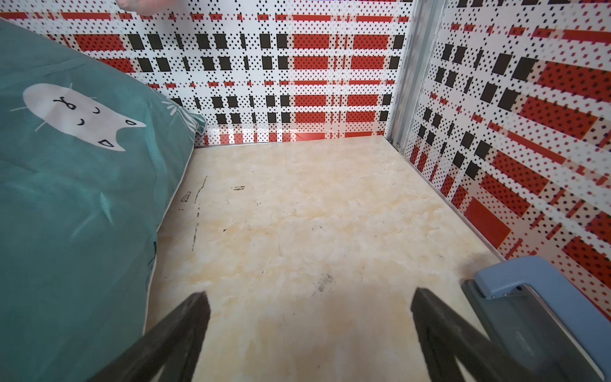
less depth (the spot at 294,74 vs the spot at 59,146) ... The spot at 59,146.
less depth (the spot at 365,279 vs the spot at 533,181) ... The spot at 365,279.
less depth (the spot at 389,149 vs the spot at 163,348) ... The spot at 163,348.
